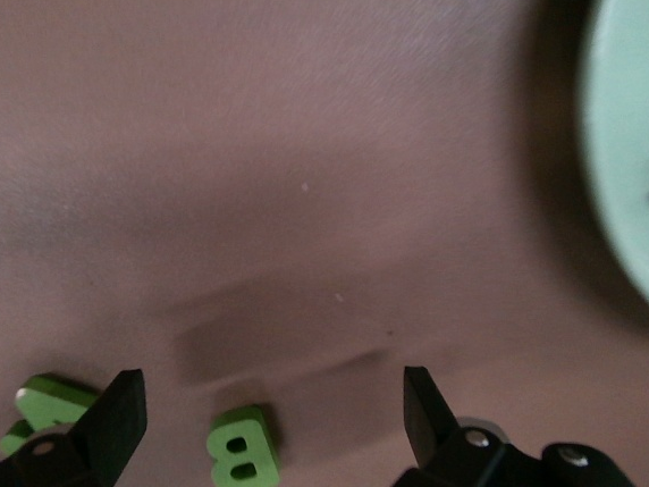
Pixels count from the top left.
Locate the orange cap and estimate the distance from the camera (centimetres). This image doesn't seem to have an orange cap in it.
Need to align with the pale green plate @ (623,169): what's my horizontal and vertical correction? right by 11.7 cm, up by 7.7 cm
